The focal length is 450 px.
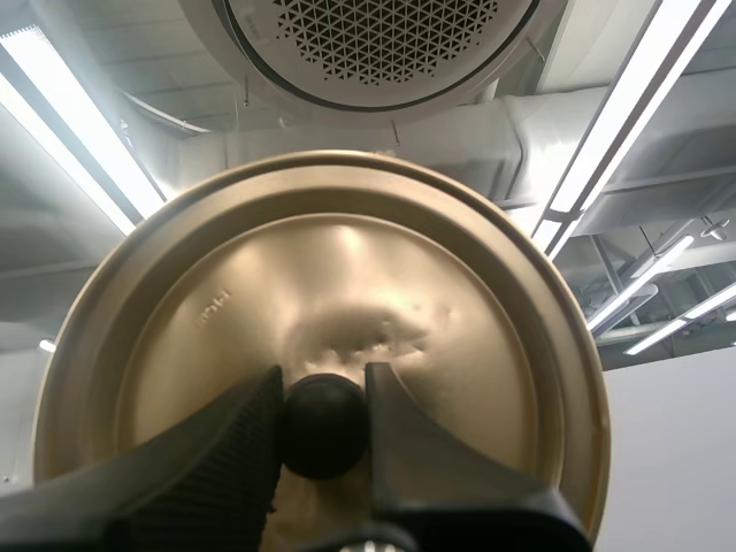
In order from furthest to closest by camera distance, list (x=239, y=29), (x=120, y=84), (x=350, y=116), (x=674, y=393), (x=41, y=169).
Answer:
(x=120, y=84), (x=41, y=169), (x=350, y=116), (x=239, y=29), (x=674, y=393)

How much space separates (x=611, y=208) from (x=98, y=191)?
7.642ft

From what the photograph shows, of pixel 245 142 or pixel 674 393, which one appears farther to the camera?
pixel 245 142

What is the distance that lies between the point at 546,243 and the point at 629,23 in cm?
99.2

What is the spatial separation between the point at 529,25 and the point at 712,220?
2.543 meters

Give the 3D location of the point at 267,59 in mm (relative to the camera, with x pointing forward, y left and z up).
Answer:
(1106, 271, 537)

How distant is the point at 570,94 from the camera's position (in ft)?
6.570

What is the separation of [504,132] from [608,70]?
623 mm

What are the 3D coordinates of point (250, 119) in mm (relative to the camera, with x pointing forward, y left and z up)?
(1982, 561, 693)

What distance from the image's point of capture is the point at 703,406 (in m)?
0.442

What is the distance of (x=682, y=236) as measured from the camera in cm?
301.5

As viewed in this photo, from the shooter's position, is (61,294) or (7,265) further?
(61,294)

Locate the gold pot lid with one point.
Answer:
(322, 309)

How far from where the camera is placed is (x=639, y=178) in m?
2.146

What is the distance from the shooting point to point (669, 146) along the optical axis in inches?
78.08

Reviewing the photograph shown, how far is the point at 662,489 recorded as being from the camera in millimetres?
412

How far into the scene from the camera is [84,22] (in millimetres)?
1703

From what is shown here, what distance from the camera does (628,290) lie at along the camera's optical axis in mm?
3570
